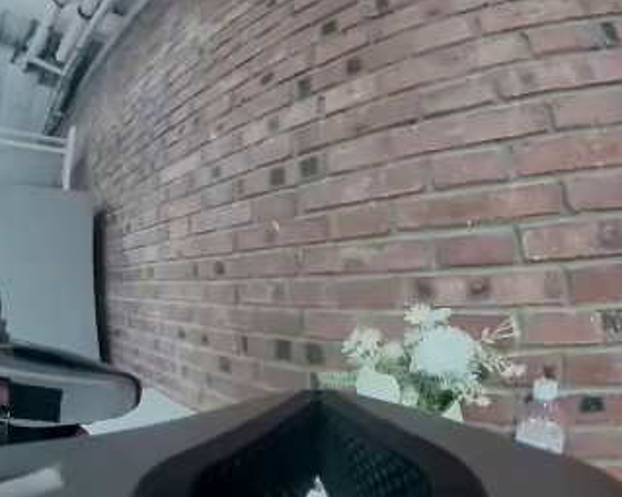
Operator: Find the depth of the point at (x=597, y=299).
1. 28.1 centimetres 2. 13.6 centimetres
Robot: 1
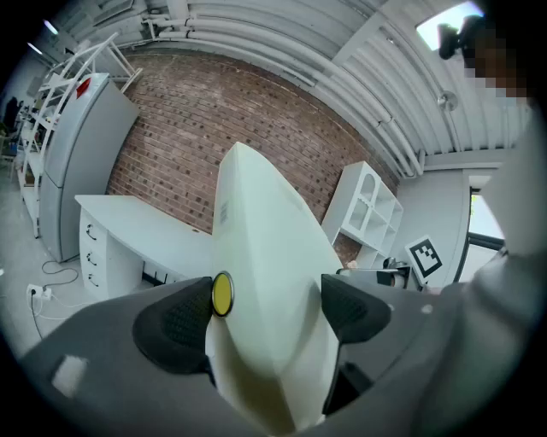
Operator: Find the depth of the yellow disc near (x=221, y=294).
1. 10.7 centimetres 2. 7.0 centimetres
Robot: 2
